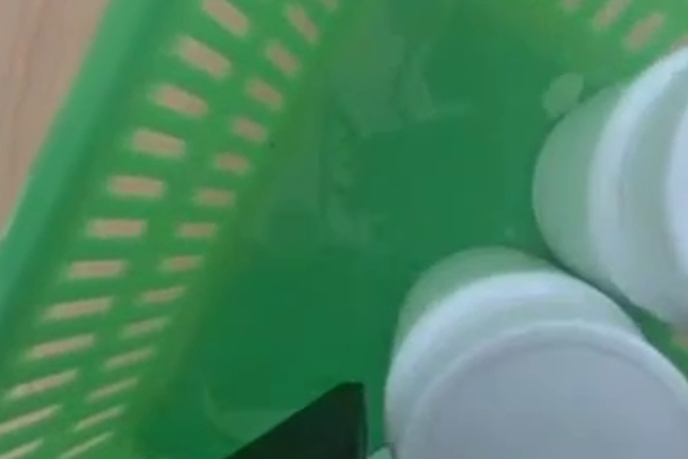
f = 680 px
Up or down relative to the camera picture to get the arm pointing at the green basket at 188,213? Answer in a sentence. Pointing the TCP at the green basket at 188,213 means moving it in the image up.
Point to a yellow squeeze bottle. I don't see a yellow squeeze bottle.
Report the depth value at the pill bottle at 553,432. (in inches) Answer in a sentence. Relative to the camera, the pill bottle at 553,432 sits at a depth of 2.9 inches.
